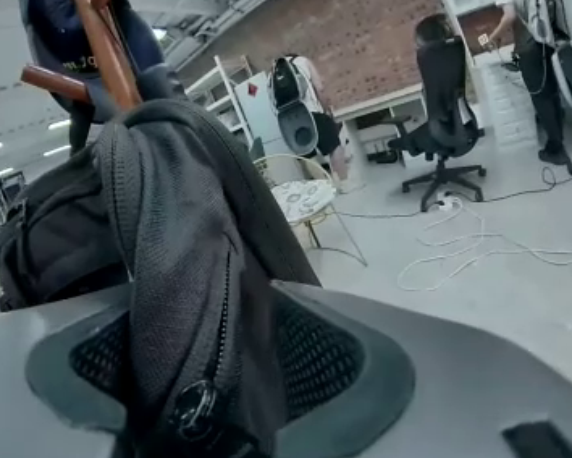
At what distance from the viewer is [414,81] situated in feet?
7.758

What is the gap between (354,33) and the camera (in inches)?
89.94

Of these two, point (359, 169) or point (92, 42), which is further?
point (359, 169)

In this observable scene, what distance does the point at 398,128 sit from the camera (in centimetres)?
156.6

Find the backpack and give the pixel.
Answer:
(172, 227)

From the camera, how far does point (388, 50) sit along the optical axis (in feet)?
7.464

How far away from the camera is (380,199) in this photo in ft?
6.962

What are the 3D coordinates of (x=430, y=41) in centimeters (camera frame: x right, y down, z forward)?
(90.7, -98.3, 110.8)

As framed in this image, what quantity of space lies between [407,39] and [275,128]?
72.01 inches

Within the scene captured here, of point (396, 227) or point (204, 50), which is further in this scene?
point (204, 50)

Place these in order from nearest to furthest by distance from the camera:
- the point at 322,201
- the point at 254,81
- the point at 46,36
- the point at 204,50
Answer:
the point at 46,36 → the point at 322,201 → the point at 254,81 → the point at 204,50

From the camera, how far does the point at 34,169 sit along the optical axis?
3.322 metres

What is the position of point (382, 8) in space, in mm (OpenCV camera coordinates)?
(1229, -2258, 2019)

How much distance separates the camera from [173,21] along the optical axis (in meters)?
2.321

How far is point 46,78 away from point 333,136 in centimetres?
230.9

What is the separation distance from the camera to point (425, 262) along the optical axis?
1.321m

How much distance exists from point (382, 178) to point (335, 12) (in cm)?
198.8

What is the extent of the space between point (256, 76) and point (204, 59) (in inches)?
58.38
